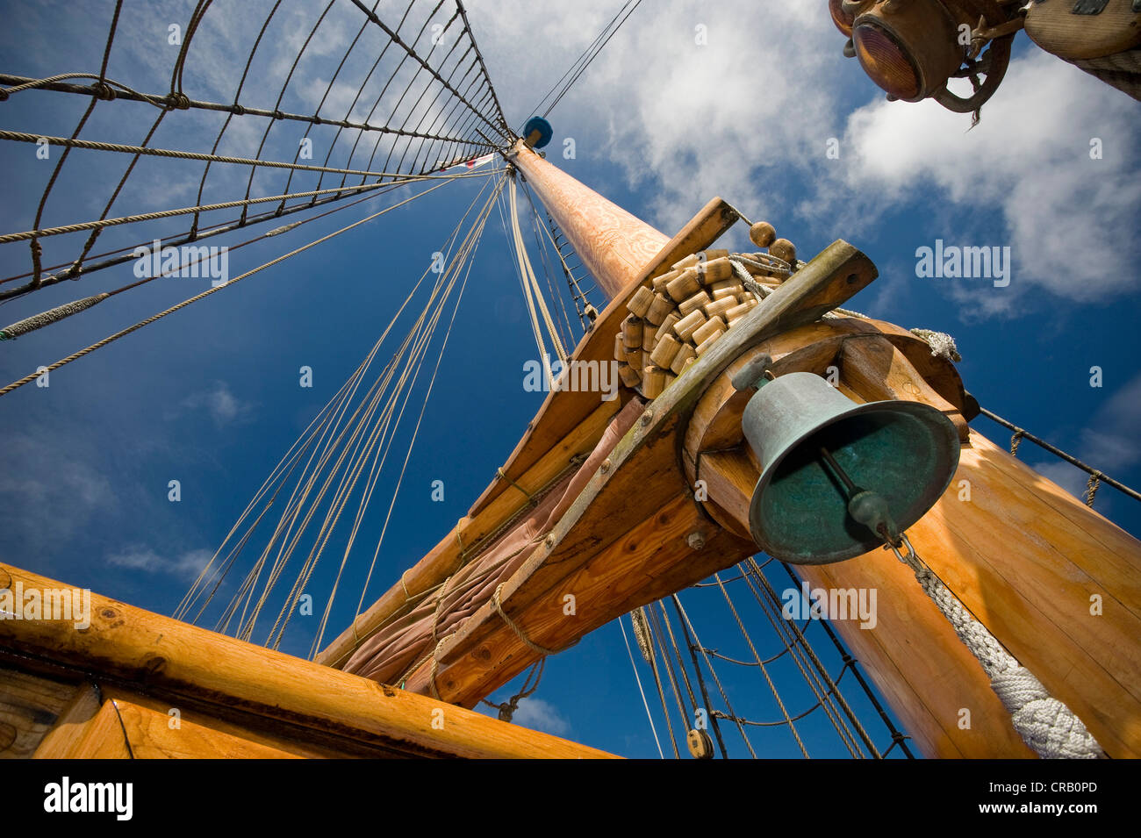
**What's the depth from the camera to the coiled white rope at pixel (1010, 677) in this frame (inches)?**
24.5 inches

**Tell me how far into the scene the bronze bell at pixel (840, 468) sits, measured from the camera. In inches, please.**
28.5 inches

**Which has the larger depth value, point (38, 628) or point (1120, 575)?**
point (1120, 575)

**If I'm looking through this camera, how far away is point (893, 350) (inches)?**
33.5 inches

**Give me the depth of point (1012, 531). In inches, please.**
33.5 inches

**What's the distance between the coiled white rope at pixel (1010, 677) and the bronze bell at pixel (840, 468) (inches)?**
9.8 inches

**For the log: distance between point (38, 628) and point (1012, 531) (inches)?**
42.3 inches

